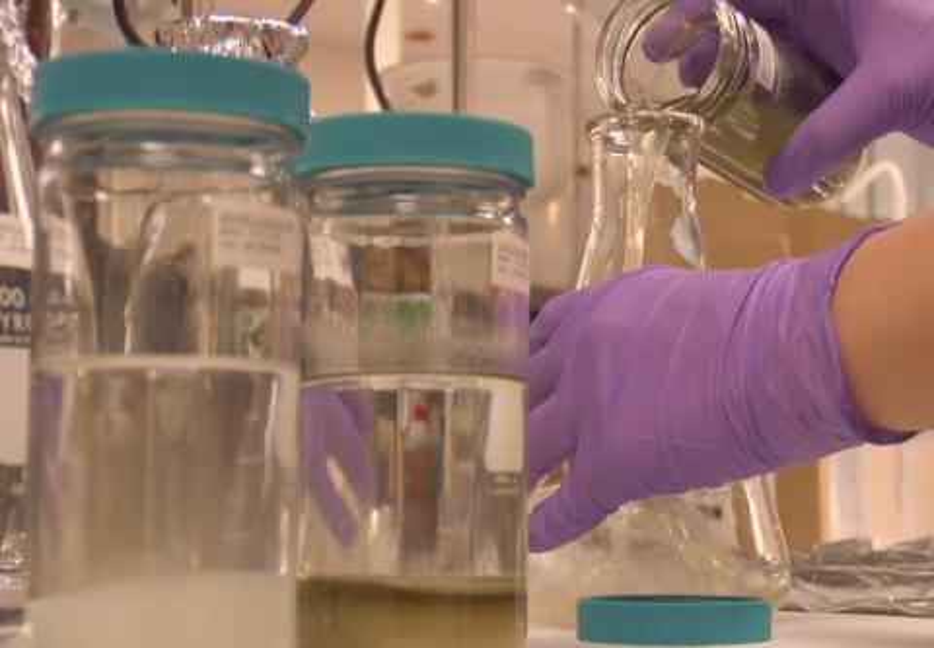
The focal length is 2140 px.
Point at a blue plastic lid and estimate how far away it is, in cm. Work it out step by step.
Location: (170, 86)
Endpoints: (35, 82), (310, 90)
Apparent span = sqrt((310 - 35)^2 + (90 - 82)^2) = 275 px
True span: about 6.8 cm
Depth = focal length * true span / apparent span = 2140 * 6.8 / 275 = 52.9 cm
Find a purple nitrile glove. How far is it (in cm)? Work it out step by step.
Location: (683, 386)
Endpoints: (528, 444), (831, 331)
Apparent span = sqrt((831 - 528)^2 + (444 - 331)^2) = 323 px
True span: about 11.9 cm
Depth = focal length * true span / apparent span = 2140 * 11.9 / 323 = 78.8 cm
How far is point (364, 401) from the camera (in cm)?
58.3
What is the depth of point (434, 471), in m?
0.581
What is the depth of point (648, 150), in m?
0.859
